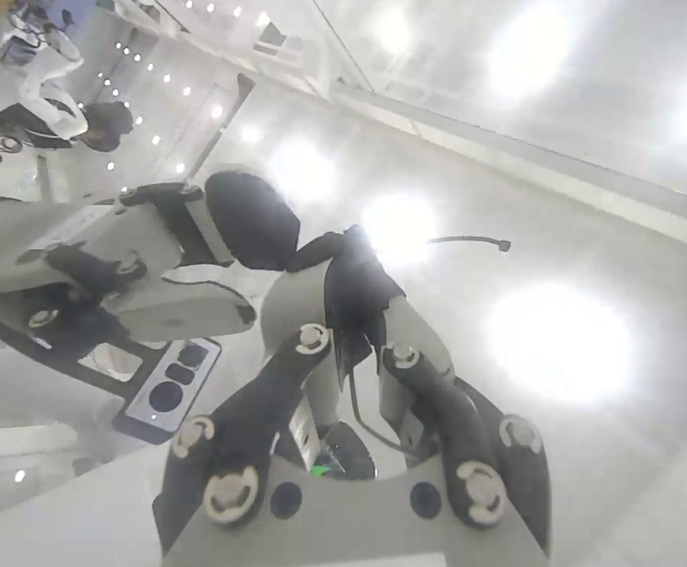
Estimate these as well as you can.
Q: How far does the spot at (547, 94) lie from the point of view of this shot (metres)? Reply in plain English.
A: The distance between the lens and the spot at (547, 94) is 4.088 metres.
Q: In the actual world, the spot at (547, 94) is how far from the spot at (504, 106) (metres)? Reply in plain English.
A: Between the spot at (547, 94) and the spot at (504, 106), the distance is 0.546 metres.
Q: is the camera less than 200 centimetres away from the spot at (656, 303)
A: No
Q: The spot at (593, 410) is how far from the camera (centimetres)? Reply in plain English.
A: The spot at (593, 410) appears at a camera distance of 392.8 centimetres.
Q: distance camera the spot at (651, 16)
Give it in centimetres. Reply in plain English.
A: The spot at (651, 16) sits 340.6 centimetres from the camera.
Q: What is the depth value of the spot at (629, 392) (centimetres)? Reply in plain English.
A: The spot at (629, 392) sits 374.5 centimetres from the camera.
